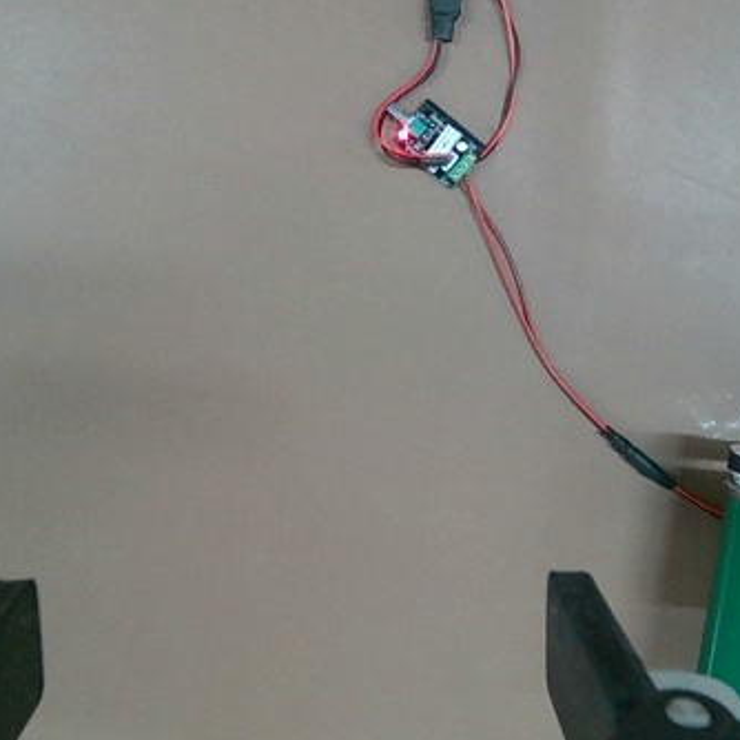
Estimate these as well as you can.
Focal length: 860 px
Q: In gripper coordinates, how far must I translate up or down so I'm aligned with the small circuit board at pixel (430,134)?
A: up 11.5 centimeters
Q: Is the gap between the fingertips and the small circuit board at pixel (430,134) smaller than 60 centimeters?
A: yes
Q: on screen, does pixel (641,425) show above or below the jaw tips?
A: above
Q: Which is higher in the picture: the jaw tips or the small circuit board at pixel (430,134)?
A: the small circuit board at pixel (430,134)
